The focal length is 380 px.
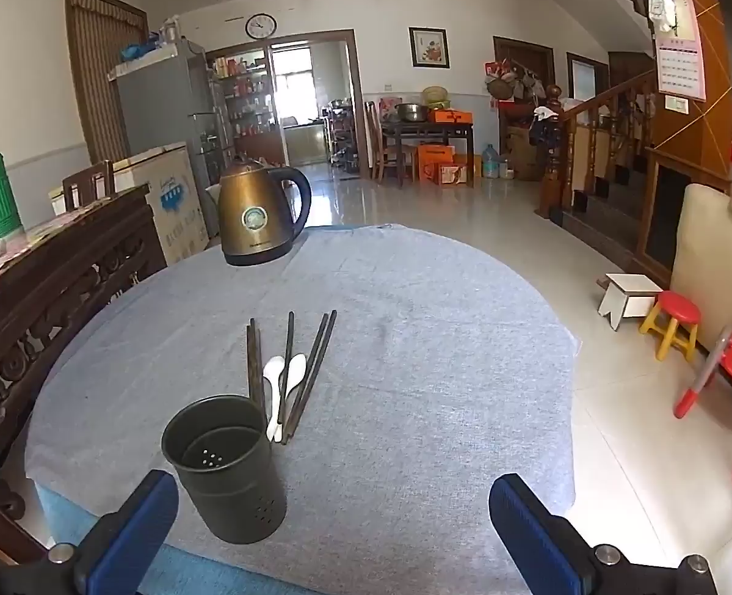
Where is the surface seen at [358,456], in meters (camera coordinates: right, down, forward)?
(-0.006, 0.150, 0.333)

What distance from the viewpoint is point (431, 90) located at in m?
4.135

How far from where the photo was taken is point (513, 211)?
3202 mm

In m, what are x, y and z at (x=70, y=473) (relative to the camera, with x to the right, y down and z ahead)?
(-0.344, 0.190, 0.300)

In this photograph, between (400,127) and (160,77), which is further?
(400,127)

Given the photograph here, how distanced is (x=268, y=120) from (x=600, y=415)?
14.996 ft

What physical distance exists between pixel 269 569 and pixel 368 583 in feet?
0.260

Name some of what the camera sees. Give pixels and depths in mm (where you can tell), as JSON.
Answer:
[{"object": "dark perforated utensil holder", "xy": [227, 471]}, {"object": "bronze electric kettle", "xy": [264, 217], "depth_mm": 764}, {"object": "blue-grey cloth", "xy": [447, 373], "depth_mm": 433}]

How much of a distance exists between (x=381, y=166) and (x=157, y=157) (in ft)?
9.832

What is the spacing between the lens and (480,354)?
1.521 feet

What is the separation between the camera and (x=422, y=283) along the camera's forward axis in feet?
2.122

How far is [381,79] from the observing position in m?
4.165

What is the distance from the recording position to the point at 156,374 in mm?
461

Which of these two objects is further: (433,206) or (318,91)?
(318,91)

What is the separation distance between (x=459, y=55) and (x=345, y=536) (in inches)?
207.08

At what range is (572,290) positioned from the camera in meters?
1.890

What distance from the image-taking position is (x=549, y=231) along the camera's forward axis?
9.070 ft

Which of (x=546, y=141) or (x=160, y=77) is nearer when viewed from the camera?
(x=160, y=77)
